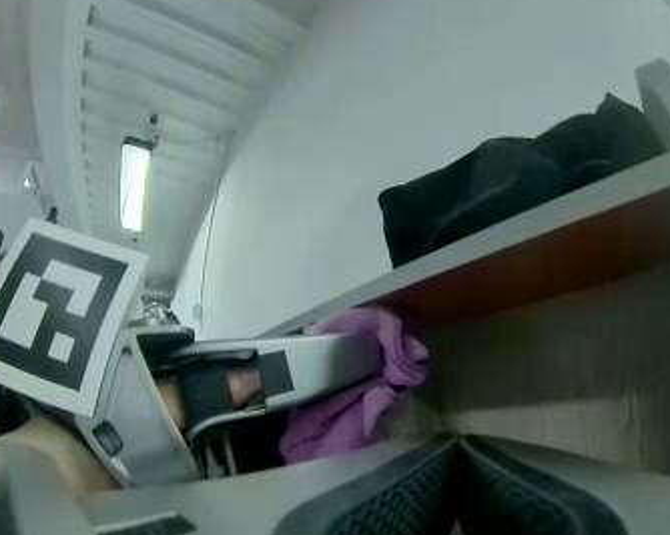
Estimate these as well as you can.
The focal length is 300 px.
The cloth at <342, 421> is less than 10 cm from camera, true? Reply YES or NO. NO
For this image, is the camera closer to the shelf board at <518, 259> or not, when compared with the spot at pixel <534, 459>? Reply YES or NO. NO
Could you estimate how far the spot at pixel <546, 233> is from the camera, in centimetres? 9.3 cm
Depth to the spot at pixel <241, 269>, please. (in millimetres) 1067 mm
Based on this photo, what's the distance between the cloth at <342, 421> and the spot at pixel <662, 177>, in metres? 0.189 m
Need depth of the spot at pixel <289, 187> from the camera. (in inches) 31.6 in
